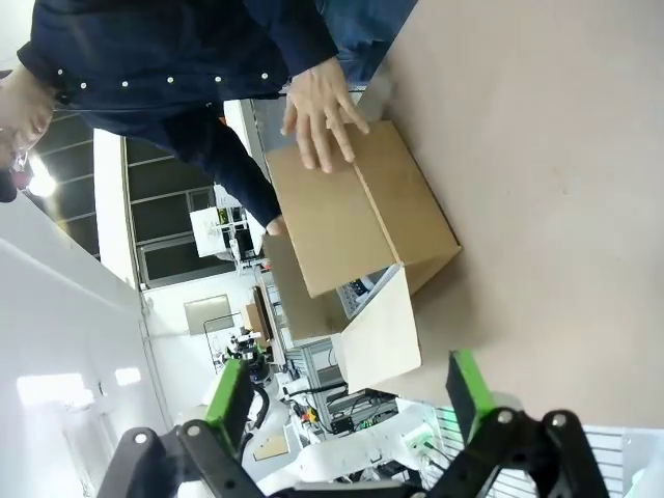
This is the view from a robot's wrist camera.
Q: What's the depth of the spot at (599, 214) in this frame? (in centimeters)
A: Maybe 29.1 centimeters.
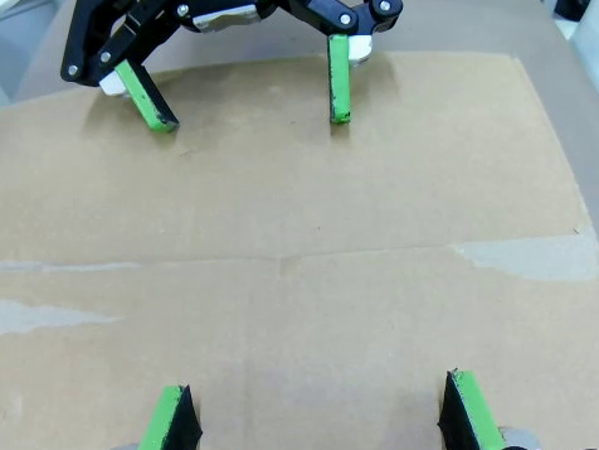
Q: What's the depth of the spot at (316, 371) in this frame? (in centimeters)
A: Maybe 15.4 centimeters.
